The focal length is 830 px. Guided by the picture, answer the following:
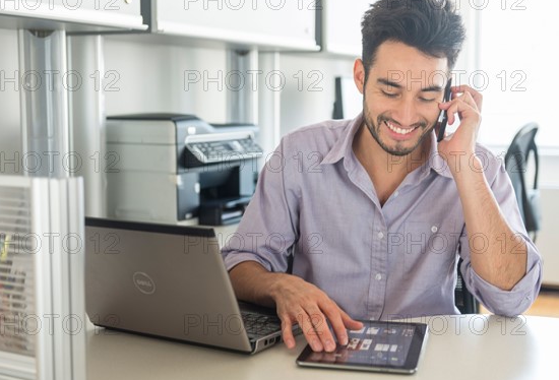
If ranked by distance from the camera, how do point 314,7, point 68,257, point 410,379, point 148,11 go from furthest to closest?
point 314,7
point 148,11
point 410,379
point 68,257

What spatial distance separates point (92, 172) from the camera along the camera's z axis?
261 cm

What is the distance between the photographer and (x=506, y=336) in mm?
1509

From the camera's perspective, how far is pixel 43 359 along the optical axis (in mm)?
1068

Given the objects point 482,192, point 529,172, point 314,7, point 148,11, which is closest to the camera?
point 482,192

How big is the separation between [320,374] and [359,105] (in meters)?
3.20

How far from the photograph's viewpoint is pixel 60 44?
7.83 ft

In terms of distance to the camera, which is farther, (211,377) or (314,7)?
(314,7)

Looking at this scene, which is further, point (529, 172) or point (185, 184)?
point (529, 172)

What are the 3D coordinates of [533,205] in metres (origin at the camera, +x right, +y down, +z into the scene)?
(1.09, 0.07, 3.57)

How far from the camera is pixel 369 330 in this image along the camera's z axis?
1.44m

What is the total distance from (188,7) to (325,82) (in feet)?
6.62

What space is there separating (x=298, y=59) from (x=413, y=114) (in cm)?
245

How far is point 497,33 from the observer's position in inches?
202

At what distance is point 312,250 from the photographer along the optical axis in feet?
6.36

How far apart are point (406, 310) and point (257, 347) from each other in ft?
1.85

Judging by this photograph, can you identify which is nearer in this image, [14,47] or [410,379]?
[410,379]

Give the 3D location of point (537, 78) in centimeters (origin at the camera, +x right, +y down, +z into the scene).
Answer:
(154, -67, 496)

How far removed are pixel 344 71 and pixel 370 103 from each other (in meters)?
2.82

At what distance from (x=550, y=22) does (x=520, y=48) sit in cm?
22

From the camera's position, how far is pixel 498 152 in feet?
16.9

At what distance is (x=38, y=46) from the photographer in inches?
93.1

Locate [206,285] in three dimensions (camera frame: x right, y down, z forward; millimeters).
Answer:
(-114, 150, 1306)
